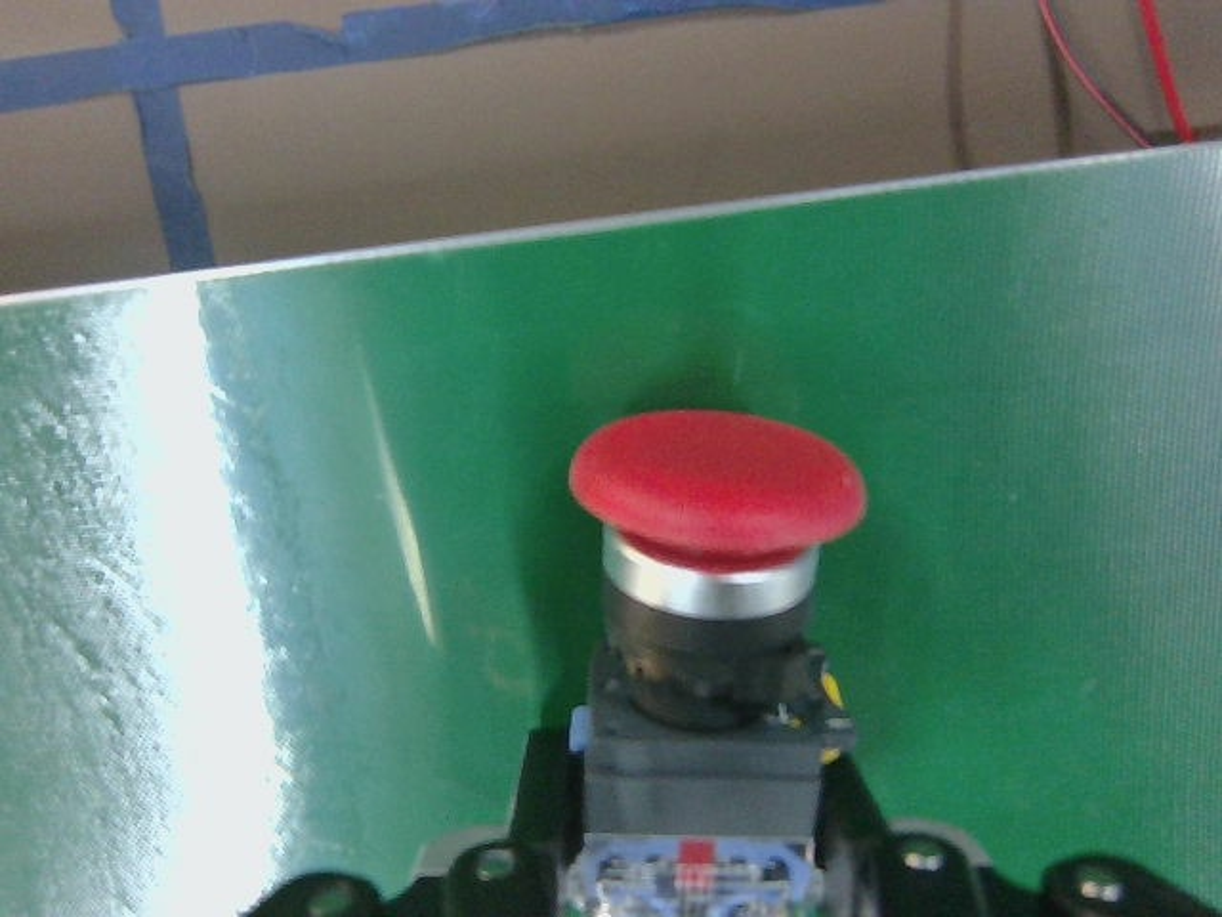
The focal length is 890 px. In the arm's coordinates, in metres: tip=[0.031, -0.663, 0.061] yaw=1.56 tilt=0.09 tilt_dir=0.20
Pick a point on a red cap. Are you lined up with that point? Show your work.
Red cap: at (718, 491)
Going straight down, the gripper lands at: (680, 778)
Error right in the picture ≈ 0.002 m
Error up in the picture ≈ 0.060 m
Picture right, in the arm's axes = (cos(yaw), sin(yaw)) = (cos(1.56), sin(1.56)) = (0.011, 1.000)
Picture up, in the arm's axes = (-sin(yaw), cos(yaw)) = (-1.000, 0.011)
Move = error right × picture right + error up × picture up = 0.002 × (0.011, 1.000) + 0.060 × (-1.000, 0.011) = (-0.060, 0.003) m
Goal = tip + move = (0.031, -0.663) + (-0.060, 0.003) = (-0.029, -0.660) m
Distance to move = √((-0.060)² + 0.003²) = 0.060 m
Lined up (within 0.02 m)? 0.060 ≥ 0.02, so no
